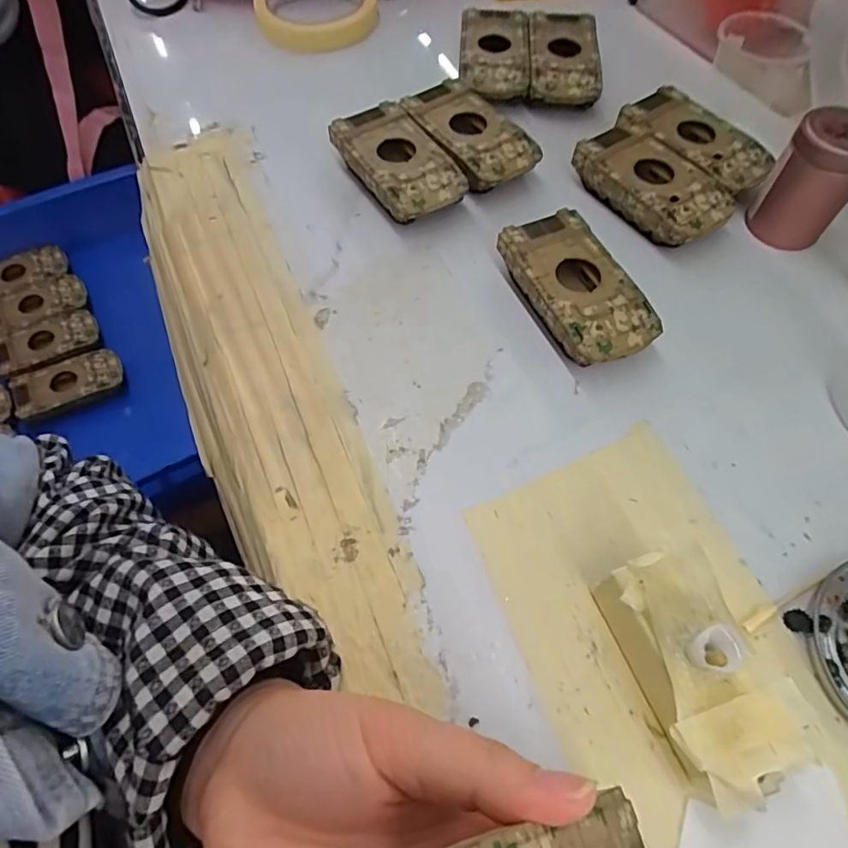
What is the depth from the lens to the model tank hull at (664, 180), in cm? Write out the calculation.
Edges: (589, 139), (708, 233)
Actual size parallel to the image plane ≈ 9.5 cm
Apparent size = √((708 − 589)² + (233 − 139)²) = 152 px
Focal length ≈ 570 px
Depth = focal length × actual size / apparent size = 570 × 9.5 / 152 = 35.6 cm
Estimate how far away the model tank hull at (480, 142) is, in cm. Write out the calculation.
Edges: (436, 86), (513, 179)
Actual size parallel to the image plane ≈ 8.0 cm
Apparent size = √((513 − 436)² + (179 − 86)²) = 121 px
Depth = focal length × actual size / apparent size = 570 × 8.0 / 121 = 37.7 cm
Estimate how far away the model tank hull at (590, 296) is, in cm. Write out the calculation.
Edges: (532, 222), (628, 355)
Actual size parallel to the image plane ≈ 9.0 cm
Apparent size = √((628 − 532)² + (355 − 222)²) = 164 px
Depth = focal length × actual size / apparent size = 570 × 9.0 / 164 = 31.3 cm
